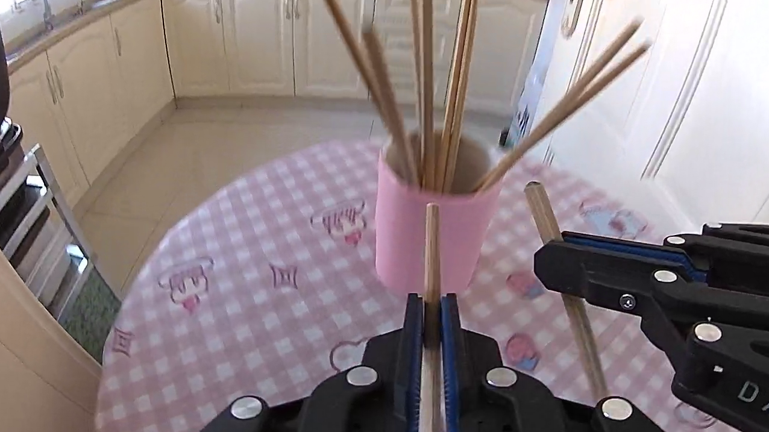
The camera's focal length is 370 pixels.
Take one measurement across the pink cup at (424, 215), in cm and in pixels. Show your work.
Physical span ~ 8.4 cm
Endpoints: (375, 216), (493, 214)
Span in the image = sqrt((493 - 375)**2 + (216 - 214)**2) = 118 px
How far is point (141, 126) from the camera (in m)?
1.48
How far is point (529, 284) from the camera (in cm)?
31.6
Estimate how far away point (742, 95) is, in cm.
35.6
